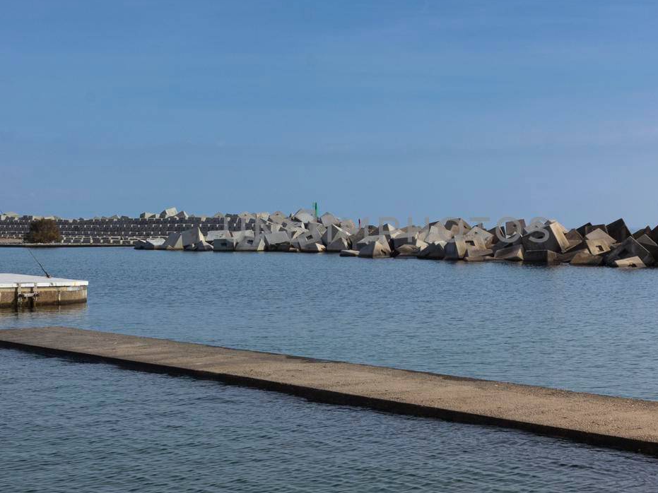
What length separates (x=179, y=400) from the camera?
41.9ft

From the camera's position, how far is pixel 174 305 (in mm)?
31922

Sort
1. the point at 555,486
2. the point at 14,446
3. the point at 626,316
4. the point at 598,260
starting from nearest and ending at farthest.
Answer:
1. the point at 555,486
2. the point at 14,446
3. the point at 626,316
4. the point at 598,260

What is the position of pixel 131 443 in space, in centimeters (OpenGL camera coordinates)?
(-207, -206, -1044)

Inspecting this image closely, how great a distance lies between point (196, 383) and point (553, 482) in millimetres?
6693

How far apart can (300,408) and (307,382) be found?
1036 mm

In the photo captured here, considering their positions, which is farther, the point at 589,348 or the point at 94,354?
the point at 589,348

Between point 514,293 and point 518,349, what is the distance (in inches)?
682

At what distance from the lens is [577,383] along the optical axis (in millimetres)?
15049

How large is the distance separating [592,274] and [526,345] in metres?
30.1

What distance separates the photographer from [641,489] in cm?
823

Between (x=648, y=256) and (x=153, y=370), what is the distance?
43680 mm

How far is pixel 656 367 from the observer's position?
16938mm

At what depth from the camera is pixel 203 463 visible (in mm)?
9550

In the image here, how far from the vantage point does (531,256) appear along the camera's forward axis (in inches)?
2305

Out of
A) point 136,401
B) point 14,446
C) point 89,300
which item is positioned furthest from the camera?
point 89,300

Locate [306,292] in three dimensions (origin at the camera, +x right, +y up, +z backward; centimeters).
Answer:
(-87, -178, -3825)

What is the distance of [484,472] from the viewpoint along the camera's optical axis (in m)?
8.91

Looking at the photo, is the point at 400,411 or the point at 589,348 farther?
the point at 589,348

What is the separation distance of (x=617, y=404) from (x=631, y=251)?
44357mm

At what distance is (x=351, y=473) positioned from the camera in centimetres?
904

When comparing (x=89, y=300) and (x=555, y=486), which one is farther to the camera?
(x=89, y=300)

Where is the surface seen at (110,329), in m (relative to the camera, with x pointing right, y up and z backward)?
(-5.23, -1.99, -23.88)
